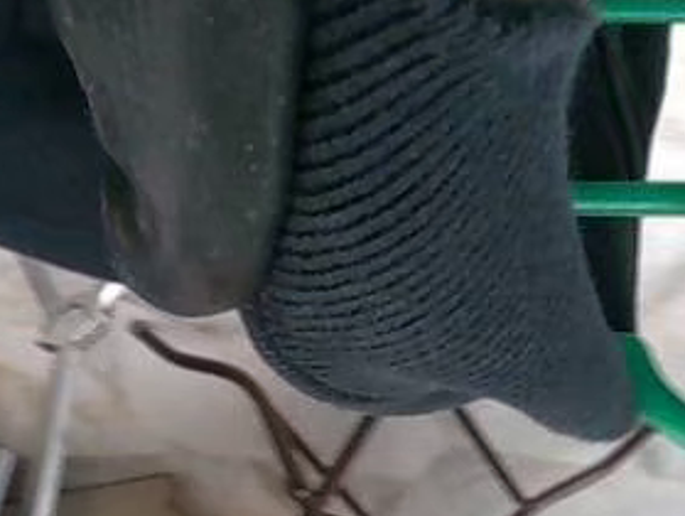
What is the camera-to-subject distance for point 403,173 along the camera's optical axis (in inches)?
2.78

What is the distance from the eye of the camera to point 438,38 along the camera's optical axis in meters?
0.071

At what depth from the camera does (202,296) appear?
8.4 centimetres

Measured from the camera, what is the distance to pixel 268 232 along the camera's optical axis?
7.1 cm

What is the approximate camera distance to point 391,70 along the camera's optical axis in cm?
7.1

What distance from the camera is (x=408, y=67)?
0.071 m

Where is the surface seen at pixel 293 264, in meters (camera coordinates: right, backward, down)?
(-0.004, -0.075, 0.000)

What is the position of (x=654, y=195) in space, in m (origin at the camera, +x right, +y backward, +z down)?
(0.057, -0.192, -0.011)

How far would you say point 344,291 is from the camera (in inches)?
3.11

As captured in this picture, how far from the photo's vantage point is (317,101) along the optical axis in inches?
2.76

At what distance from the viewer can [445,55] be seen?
0.232 ft

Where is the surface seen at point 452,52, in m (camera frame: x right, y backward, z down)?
(0.007, -0.071, -0.014)
